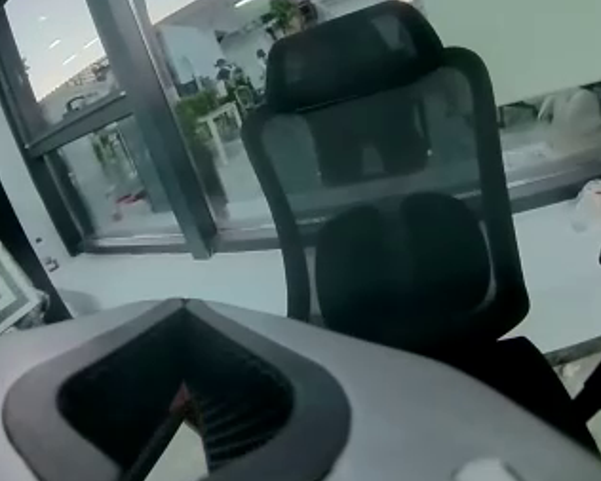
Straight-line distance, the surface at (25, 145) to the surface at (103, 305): 98.5 cm.
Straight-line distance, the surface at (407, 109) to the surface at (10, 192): 169.3 cm.
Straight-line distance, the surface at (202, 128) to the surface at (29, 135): 105.2 cm.
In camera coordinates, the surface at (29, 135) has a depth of 97.6 cm.
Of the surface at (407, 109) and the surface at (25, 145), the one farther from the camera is the surface at (25, 145).
